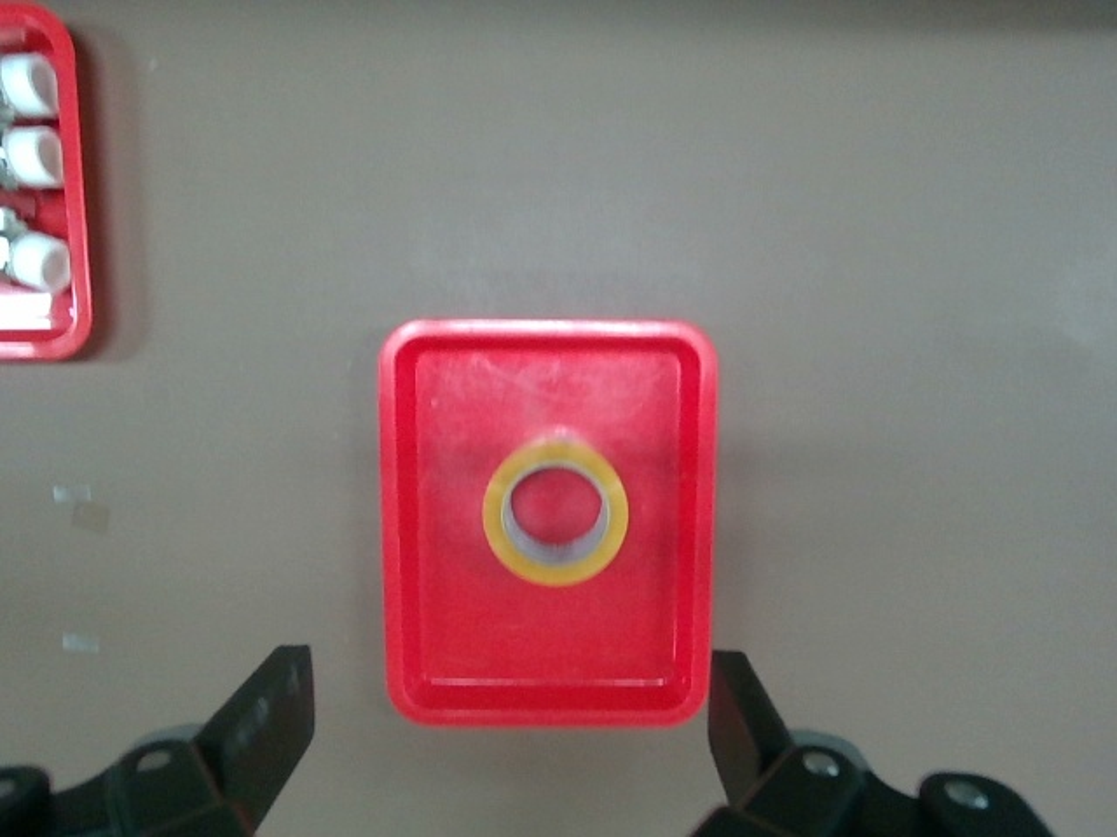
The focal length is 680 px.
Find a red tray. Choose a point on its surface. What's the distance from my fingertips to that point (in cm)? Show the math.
Where the fingertips would meet: pixel (518, 666), depth ≈ 16.4 cm
Red tray: pixel (501, 637), depth ≈ 57.7 cm
Ahead = object depth − fingertip depth = 57.7 − 16.4 = 41.3 cm
Right of the fingertips ≈ -4.2 cm
Down from the fingertips ≈ 12.5 cm
Straight-line distance = √(ahead² + right² + down²) = √(41.3² + (-4.2)² + 12.5²) = 43.4 cm
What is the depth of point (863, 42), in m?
0.532
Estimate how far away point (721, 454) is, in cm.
56.3
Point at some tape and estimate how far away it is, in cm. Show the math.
Location: (552, 565)
Edges: (555, 438), (555, 585)
Size in pixels = 585 − 438 = 147 px
Real size ≈ 11.3 cm
Distance = focal length × real size / size in pixels = 680 × 11.3 / 147 = 52.3 cm
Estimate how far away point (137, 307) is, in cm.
55.2
